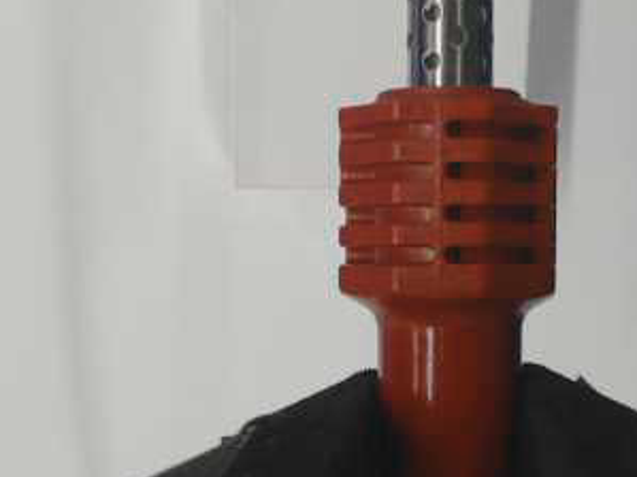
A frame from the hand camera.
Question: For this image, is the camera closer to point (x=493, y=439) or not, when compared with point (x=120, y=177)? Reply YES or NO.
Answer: YES

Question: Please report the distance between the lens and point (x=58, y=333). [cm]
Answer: 29 cm

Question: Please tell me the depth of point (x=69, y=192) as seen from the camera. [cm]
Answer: 28 cm

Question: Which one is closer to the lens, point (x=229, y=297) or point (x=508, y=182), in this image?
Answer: point (x=508, y=182)

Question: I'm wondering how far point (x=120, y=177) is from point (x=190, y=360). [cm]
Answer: 4 cm

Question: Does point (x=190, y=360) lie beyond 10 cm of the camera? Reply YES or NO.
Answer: YES

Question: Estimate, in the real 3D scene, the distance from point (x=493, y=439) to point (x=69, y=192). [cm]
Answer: 15 cm

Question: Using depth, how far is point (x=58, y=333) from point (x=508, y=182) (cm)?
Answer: 16 cm

